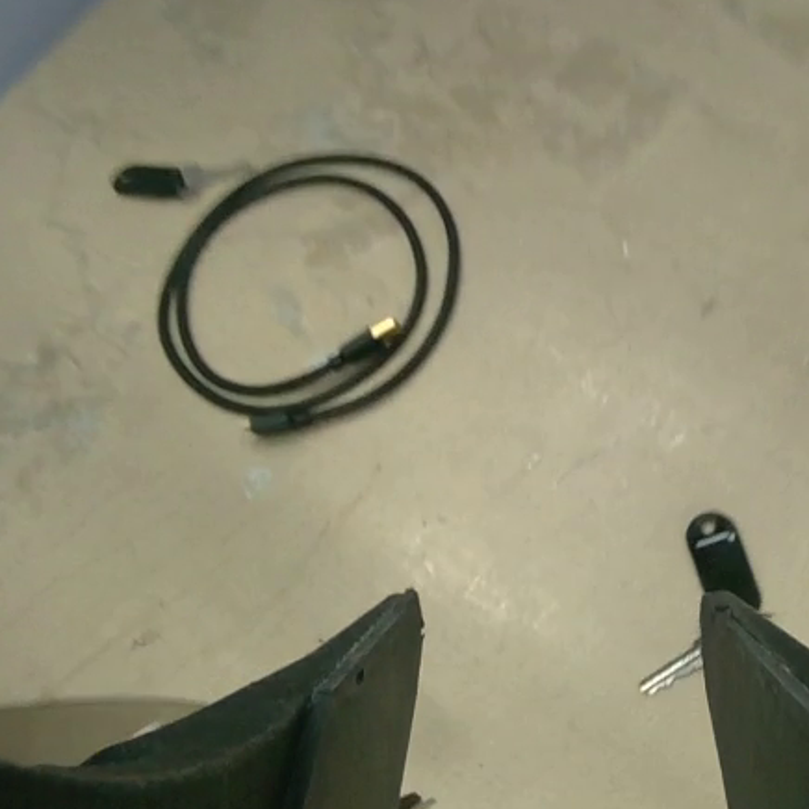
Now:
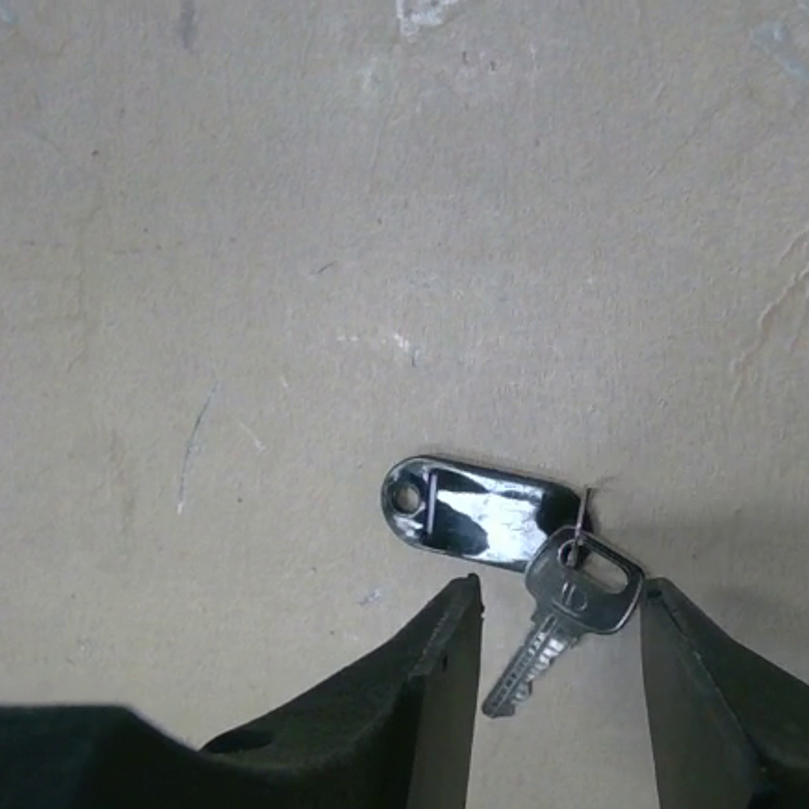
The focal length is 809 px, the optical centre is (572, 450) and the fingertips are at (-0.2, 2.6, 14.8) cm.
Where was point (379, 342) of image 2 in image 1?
[713, 474]
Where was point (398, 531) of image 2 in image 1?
[691, 543]
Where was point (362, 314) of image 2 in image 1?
[713, 458]
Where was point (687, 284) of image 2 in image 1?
out of view
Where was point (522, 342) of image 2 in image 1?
[784, 512]
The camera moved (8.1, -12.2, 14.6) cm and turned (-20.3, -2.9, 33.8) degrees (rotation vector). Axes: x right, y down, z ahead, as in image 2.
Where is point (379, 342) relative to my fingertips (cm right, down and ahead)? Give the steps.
Match in image 1: (713, 474)
Lens distortion: small
Corrected for the turn = (713, 474) rotated by (20.3, 2.9, -33.8) degrees = (666, 89)
Shift in x = 666 - 379 = 287 px
Pixels from centre = 666 - 572 = 94 px
Depth = (focal length * move right - pixels from centre * move ahead) / shift = (809 * 8.1 - 94 * 14.6) / 287 = (6552.9 - 1372.4) / 287 = 5180.5 / 287 = 18.1 cm
Right of the camera = (x - centre x) * depth / focal length = (379 - 572) * 18.1 / 809 = -4.3 cm
Down from the camera = (y - centre y) * depth / focal length = (342 - 450) * 18.1 / 809 = -2.4 cm
From the fingertips = (right, down, depth) - fingertips = (-4.3, -2.4, 18.1) - (-0.2, 2.6, 14.8) = (-4.1, -5.0, 3.3) cm
Between the fingers? no
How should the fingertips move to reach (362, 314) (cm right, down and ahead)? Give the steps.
Match in image 1: (713, 458)
Lens distortion: small
Corrected for the turn = (713, 458) rotated by (20.3, 2.9, -33.8) degrees = (657, 73)
Shift in x = 657 - 362 = 295 px
Pixels from centre = 657 - 572 = 85 px
Depth = (focal length * move right - pixels from centre * move ahead) / shift = (809 * 8.1 - 85 * 14.6) / 295 = (6552.9 - 1241) / 295 = 5311.9 / 295 = 18.0 cm
Right of the camera = (x - centre x) * depth / focal length = (362 - 572) * 18.0 / 809 = -4.7 cm
Down from the camera = (y - centre y) * depth / focal length = (314 - 450) * 18.0 / 809 = -3.0 cm
From the fingertips = (right, down, depth) - fingertips = (-4.7, -3.0, 18.0) - (-0.2, 2.6, 14.8) = (-4.5, -5.6, 3.2) cm
Between the fingers? no
